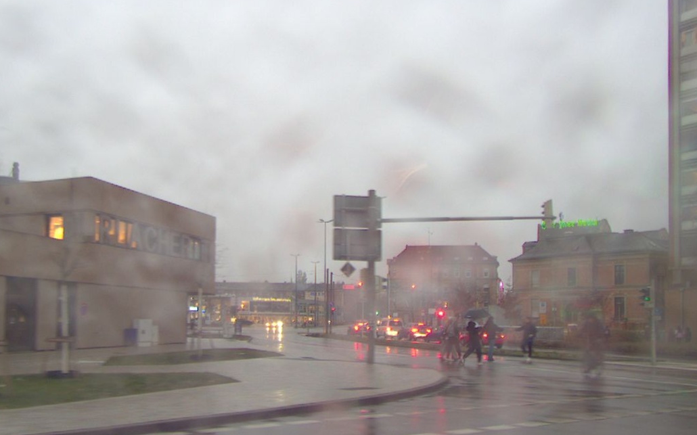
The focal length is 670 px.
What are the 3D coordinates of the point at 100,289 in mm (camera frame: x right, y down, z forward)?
(-11466, 3141, 29453)

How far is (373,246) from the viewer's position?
25700mm

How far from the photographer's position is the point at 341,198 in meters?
25.6

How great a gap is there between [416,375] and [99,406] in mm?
8852

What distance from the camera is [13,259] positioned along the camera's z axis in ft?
79.0

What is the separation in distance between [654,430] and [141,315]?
26779 millimetres

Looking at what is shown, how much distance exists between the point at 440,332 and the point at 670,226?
5979 centimetres

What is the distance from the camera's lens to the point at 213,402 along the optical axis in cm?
1003

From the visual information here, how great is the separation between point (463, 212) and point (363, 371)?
36.5ft

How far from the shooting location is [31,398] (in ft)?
34.2

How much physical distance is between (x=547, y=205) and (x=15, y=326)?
72.2 ft

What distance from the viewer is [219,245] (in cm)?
2490

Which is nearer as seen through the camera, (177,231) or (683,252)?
(177,231)

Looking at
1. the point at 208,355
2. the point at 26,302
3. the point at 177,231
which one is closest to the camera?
the point at 208,355

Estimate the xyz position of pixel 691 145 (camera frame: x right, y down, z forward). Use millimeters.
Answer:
(35341, -6943, 78570)

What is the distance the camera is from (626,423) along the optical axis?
31.0ft

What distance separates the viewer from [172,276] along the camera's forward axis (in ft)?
118

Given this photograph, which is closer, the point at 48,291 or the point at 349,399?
the point at 349,399

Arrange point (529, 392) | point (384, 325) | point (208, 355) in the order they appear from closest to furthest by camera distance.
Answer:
1. point (208, 355)
2. point (529, 392)
3. point (384, 325)

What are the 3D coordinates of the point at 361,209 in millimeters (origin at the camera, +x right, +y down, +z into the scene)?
(431, -273, 25717)

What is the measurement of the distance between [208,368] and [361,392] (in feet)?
23.1

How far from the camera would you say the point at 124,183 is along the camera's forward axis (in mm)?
31561
